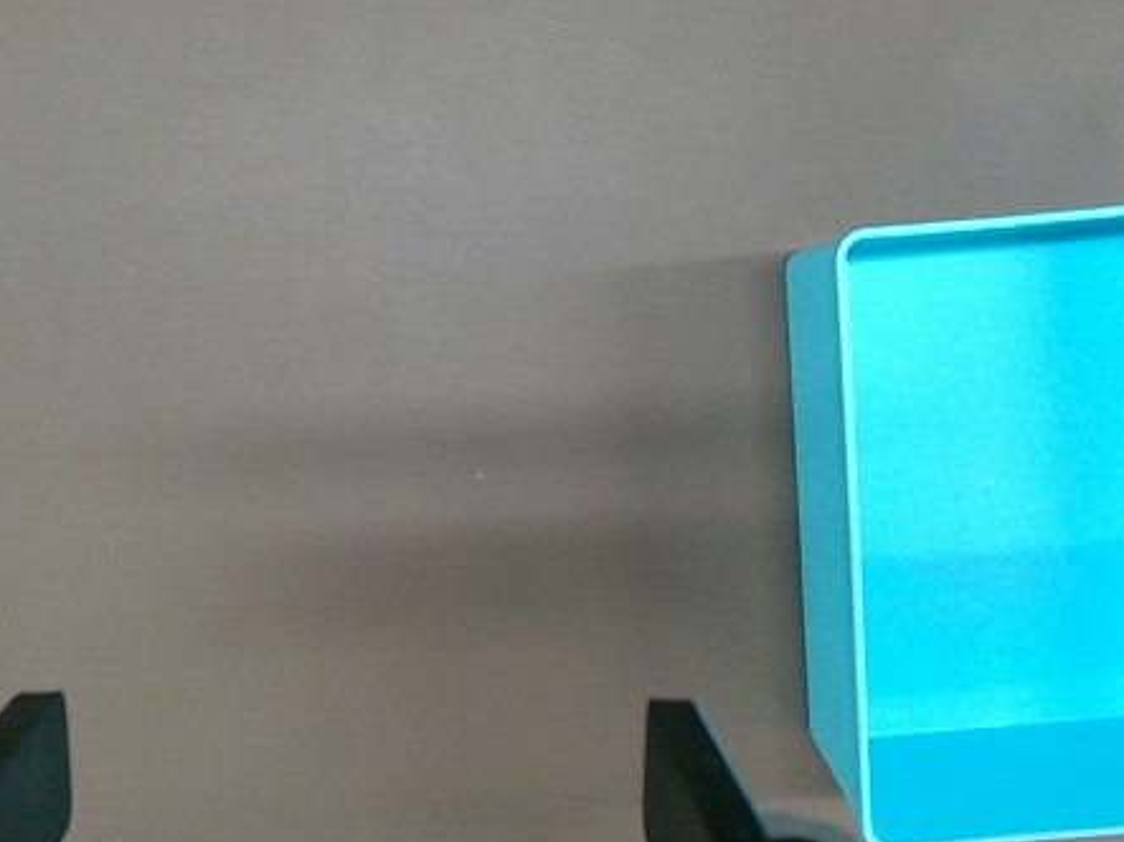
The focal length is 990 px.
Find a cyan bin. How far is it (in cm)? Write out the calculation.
Location: (1016, 386)
Edge pixels: (1010, 220), (1043, 838)
Size in pixels = √((1043 − 1010)² + (838 − 220)²) = 619 px
Actual size ≈ 33.3 cm
Depth = focal length × actual size ÷ size in pixels = 990 × 33.3 ÷ 619 = 53.3 cm
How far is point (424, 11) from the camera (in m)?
0.558
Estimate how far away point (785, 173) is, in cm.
56.5
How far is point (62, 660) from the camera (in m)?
0.593
